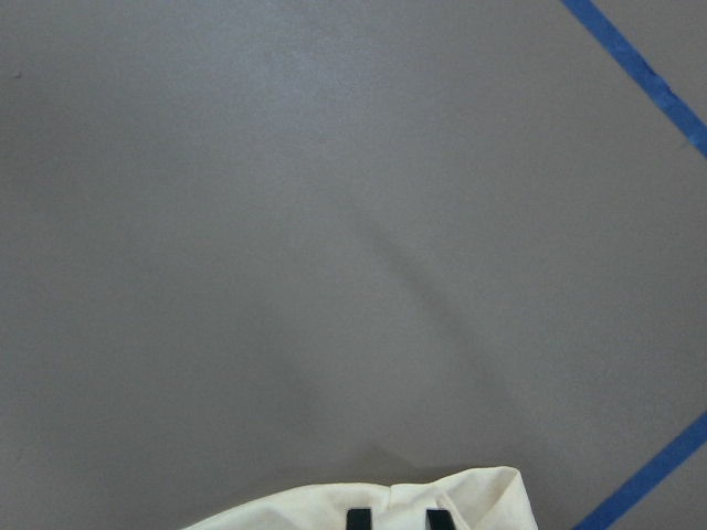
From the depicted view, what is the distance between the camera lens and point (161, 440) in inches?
8.98

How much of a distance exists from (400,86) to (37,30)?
0.570 ft

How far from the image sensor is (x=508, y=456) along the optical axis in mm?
221

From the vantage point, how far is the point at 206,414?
0.746ft

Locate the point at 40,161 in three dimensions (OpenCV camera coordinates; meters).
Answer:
(-0.146, -0.047, 0.237)

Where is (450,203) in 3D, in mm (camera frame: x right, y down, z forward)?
(42, -27, 227)

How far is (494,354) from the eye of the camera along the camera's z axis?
0.223m

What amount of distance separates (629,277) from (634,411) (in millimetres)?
58

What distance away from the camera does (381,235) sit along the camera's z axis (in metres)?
0.228

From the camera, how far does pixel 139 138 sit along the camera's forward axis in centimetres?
23.5

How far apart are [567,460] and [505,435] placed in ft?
0.093

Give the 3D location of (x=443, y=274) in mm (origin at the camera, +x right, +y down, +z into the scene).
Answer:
(39, 5, 226)

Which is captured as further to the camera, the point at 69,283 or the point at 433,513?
the point at 69,283

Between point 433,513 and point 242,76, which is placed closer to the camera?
point 433,513

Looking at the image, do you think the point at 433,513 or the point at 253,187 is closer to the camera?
the point at 433,513

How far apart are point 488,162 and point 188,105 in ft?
0.457

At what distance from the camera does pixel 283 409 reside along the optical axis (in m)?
0.225

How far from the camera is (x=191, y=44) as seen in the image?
0.236 metres

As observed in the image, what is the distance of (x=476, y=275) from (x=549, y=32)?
114 millimetres

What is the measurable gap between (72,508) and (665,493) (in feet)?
0.854

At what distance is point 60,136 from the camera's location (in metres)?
0.237
